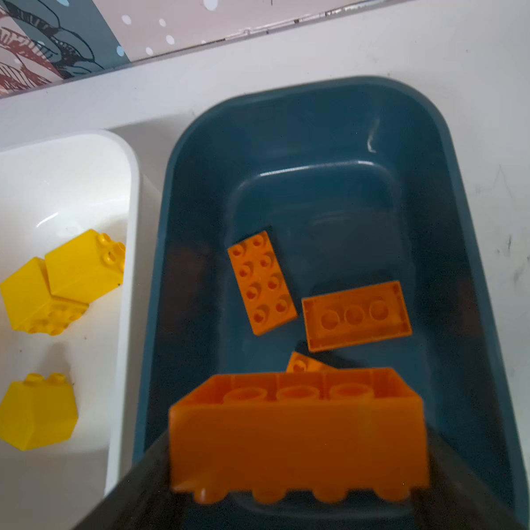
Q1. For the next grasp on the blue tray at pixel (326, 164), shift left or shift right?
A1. right

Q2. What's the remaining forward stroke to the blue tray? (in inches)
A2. about 6.9 inches

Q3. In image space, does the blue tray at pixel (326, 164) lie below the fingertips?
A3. no

